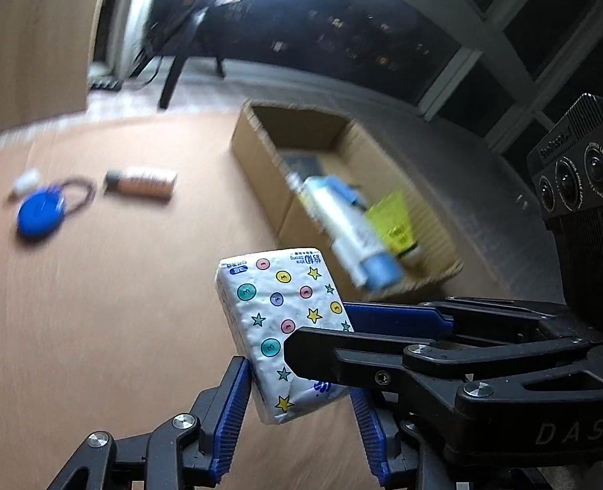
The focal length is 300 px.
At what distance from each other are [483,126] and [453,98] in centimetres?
41.2

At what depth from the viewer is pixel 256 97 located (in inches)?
19.25

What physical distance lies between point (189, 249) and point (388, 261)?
0.18 metres

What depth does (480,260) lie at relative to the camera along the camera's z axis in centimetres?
44.3

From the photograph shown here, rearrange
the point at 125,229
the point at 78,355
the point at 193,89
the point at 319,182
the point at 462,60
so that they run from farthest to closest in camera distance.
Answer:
1. the point at 462,60
2. the point at 193,89
3. the point at 319,182
4. the point at 125,229
5. the point at 78,355

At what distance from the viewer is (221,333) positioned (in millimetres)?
207

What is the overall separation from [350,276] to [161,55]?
1.729 feet

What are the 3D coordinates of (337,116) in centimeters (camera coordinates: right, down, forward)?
(5.0, -18.2, 38.9)

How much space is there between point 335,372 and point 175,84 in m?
0.43

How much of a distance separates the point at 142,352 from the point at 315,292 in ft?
0.44

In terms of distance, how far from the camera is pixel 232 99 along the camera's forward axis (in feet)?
1.48

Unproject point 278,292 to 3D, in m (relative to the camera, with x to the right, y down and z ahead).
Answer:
(-0.009, 0.020, 0.123)

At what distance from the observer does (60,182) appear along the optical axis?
226 mm

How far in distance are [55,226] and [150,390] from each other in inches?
6.58

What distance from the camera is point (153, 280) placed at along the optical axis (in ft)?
0.69

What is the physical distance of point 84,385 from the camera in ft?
0.47

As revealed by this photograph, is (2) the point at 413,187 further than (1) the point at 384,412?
Yes

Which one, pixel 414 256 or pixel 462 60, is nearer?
pixel 414 256

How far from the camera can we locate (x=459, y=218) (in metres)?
0.52

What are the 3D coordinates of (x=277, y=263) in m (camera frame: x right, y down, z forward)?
(-0.010, 0.008, 0.130)

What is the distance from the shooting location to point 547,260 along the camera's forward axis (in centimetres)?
71.9

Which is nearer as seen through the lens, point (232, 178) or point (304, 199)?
point (304, 199)

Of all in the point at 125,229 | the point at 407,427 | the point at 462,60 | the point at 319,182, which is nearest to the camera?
the point at 407,427
